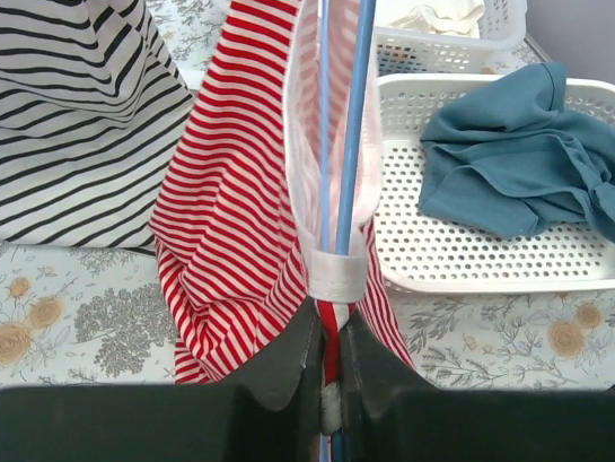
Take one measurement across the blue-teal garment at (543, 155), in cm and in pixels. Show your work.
Physical size ≈ 18.1 cm
Opposite edges: (537, 234), (552, 64)
Apparent size = √((552 - 537)² + (234 - 64)²) = 171 px
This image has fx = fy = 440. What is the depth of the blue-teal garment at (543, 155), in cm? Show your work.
Depth = focal length · physical size / apparent size = 440 · 18.1 / 171 = 46.6 cm
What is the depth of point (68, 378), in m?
0.41
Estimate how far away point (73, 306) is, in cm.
43.4
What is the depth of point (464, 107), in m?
0.48
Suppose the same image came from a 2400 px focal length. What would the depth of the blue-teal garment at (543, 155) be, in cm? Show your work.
Depth = focal length · physical size / apparent size = 2400 · 18.1 / 171 = 254.0 cm
